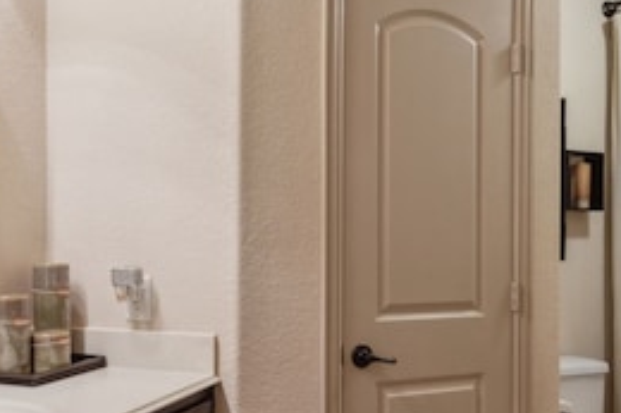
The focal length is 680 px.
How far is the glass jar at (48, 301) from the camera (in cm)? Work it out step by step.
Edges: (49, 263), (53, 330)
Actual size ≈ 18.0 cm
Apparent size = sqrt((53 - 49)^2 + (330 - 263)^2) = 67 px
Distance from the camera = focal length * actual size / apparent size = 680 * 18.0 / 67 = 182.7 cm
